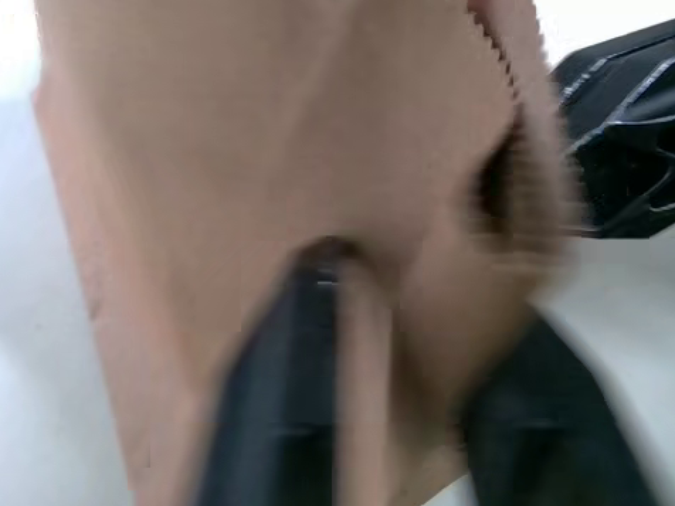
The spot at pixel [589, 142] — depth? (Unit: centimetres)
Close to 7.6 cm.
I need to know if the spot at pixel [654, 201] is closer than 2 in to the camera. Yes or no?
no
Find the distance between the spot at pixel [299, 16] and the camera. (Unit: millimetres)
Approximately 82 mm.
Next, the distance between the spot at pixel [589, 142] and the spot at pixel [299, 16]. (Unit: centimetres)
About 4.5 cm.
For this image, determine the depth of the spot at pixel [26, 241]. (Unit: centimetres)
I'd estimate 19.1 cm.
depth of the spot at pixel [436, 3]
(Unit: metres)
Its depth is about 0.067 m.
